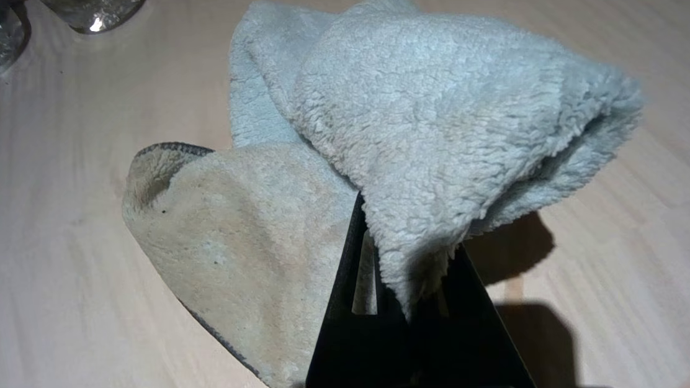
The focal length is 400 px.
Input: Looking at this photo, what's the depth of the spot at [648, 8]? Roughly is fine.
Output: 0.21 m
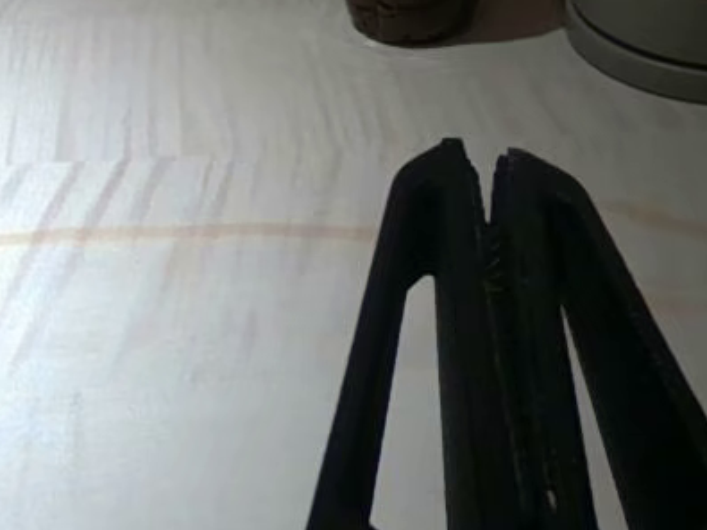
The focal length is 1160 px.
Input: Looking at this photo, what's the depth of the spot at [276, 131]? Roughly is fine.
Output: 0.49 m
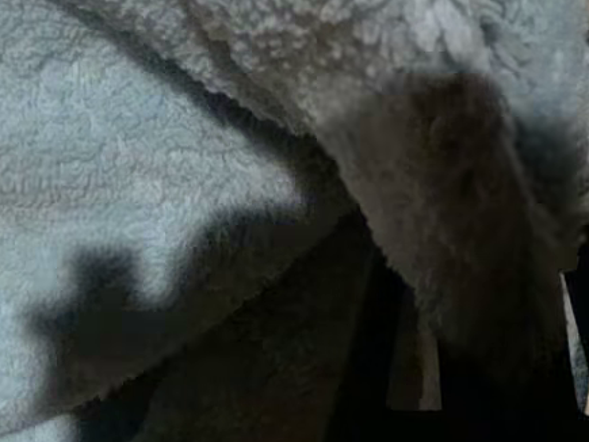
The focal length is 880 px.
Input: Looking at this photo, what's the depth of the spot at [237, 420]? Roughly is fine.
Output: 0.15 m
